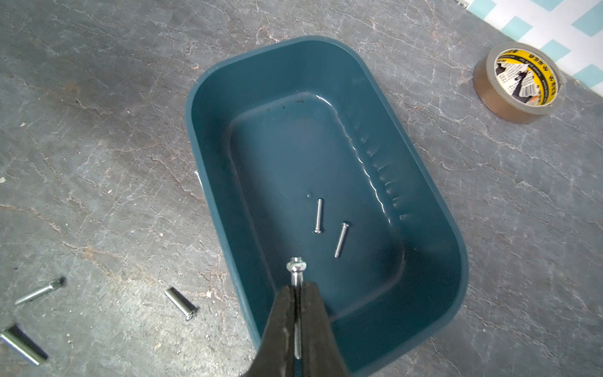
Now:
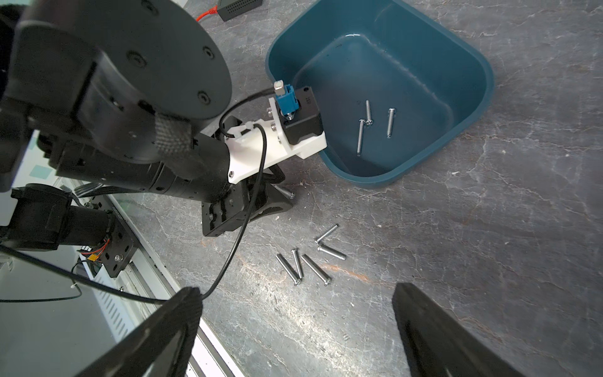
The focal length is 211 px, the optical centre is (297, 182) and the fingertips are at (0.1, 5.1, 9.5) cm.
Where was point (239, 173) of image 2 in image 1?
out of view
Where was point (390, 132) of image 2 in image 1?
[338, 254]
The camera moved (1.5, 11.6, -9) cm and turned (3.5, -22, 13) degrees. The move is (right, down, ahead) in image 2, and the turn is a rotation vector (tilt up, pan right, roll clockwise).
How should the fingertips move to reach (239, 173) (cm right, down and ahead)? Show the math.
Match in image 1: out of view, so can't triangulate
Estimated depth ≈ 18.9 cm
Right of the camera = (x - centre x) · depth / focal length = (239 - 297) · 18.9 / 211 = -5.2 cm
Down from the camera = (y - centre y) · depth / focal length = (173 - 182) · 18.9 / 211 = -0.8 cm
Offset = (right, down, depth) - fingertips = (-5.2, -0.8, 18.9) - (0.1, 5.1, 9.5) = (-5.3, -5.9, 9.4) cm
Between the fingers? no
